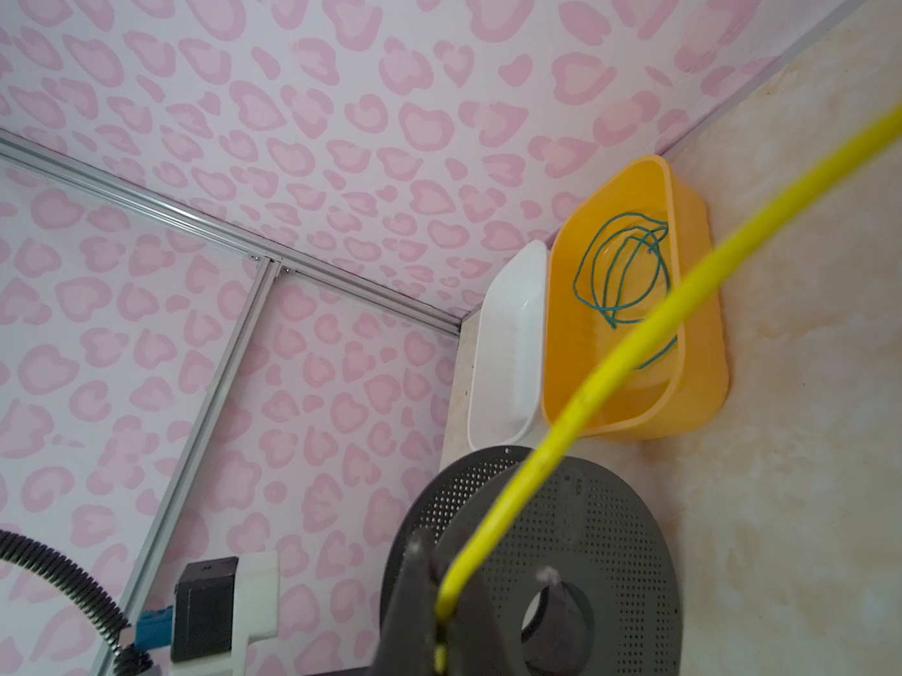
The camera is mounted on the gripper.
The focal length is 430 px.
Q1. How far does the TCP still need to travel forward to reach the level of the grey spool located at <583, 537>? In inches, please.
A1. 5 inches along the approach axis.

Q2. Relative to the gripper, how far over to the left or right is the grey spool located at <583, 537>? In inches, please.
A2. Just about 4 inches right.

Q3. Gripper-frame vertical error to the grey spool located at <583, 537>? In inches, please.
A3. It's 7 inches down in the gripper's frame.

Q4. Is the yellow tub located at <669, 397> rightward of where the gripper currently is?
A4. yes

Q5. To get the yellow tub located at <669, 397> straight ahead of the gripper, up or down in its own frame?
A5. Shift down.

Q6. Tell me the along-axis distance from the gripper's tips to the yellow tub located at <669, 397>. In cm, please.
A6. Approximately 18 centimeters.

